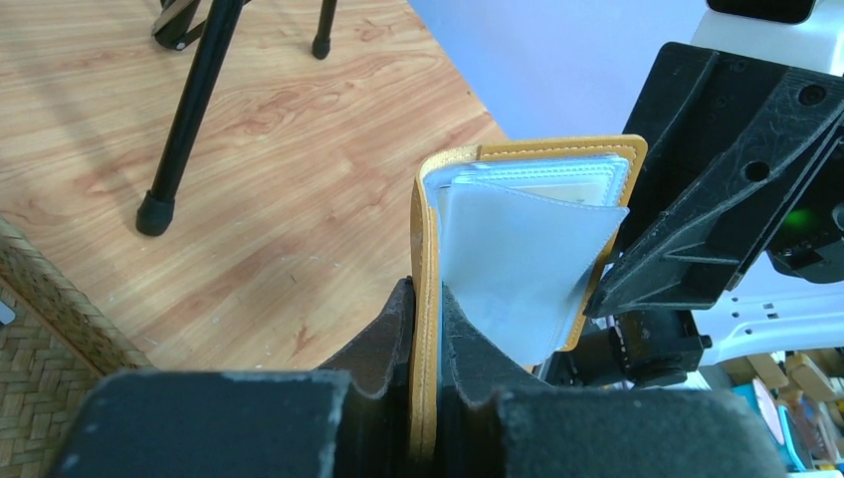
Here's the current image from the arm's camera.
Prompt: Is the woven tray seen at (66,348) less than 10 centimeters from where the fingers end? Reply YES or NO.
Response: NO

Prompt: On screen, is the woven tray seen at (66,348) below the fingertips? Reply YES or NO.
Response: YES

